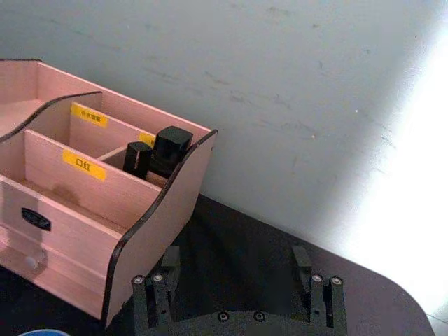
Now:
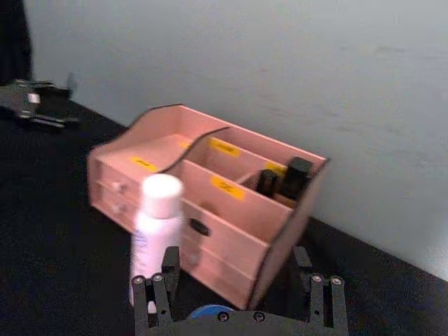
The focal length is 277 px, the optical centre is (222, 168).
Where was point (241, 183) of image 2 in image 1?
[104, 159]
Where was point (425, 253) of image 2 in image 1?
[311, 226]
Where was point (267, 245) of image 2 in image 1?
[120, 236]
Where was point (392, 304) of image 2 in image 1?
[277, 283]
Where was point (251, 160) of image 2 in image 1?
[122, 131]
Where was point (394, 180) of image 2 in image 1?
[284, 154]
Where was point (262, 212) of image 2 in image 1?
[129, 194]
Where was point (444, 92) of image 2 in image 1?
[328, 63]
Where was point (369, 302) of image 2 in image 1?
[255, 284]
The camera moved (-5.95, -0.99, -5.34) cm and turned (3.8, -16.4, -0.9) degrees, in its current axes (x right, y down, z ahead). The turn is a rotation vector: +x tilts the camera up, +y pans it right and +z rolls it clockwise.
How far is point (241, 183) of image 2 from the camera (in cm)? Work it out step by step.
Same point in image 1: (104, 159)
Lens distortion: small
Without the rotation = (104, 159) rotated by (-3.8, 16.4, 0.9) degrees = (190, 176)
Parallax in x = 190 − 241 = -51 px
Pixels from centre = 190 − 222 = -32 px
Depth = (focal length × move right − pixels from centre × move ahead) / parallax = (277 × (-5.95) − (-32) × (-5.34)) / (-51) = (-1648.15 − 170.88) / (-51) = -1819.03 / (-51) = 35.7 cm
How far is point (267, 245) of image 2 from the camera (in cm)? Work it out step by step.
Same point in image 1: (120, 236)
Lens distortion: small
Without the rotation = (120, 236) rotated by (-3.8, 16.4, 0.9) degrees = (201, 250)
Parallax in x = 201 − 267 = -66 px
Pixels from centre = 201 − 222 = -21 px
Depth = (focal length × move right − pixels from centre × move ahead) / parallax = (277 × (-5.95) − (-21) × (-5.34)) / (-66) = (-1648.15 − 112.14) / (-66) = -1760.29 / (-66) = 26.7 cm
